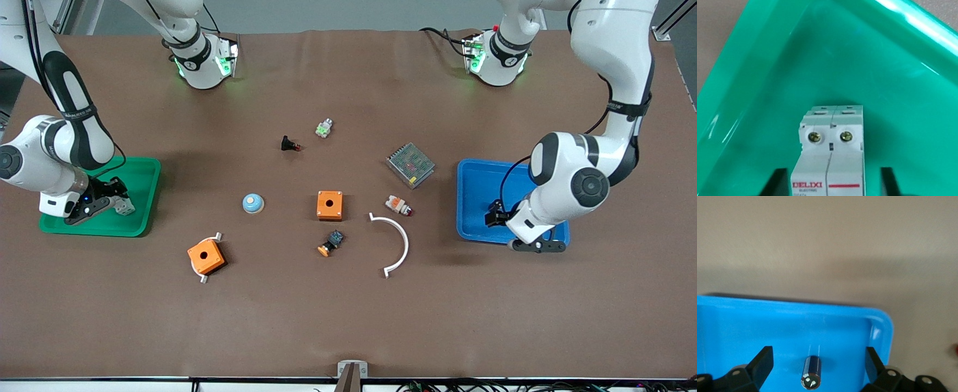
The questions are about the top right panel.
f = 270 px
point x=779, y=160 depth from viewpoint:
202 millimetres
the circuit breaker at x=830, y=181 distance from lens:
135 millimetres
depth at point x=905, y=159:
189 millimetres
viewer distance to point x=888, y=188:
131 millimetres
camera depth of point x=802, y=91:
185 millimetres
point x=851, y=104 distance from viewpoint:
183 millimetres
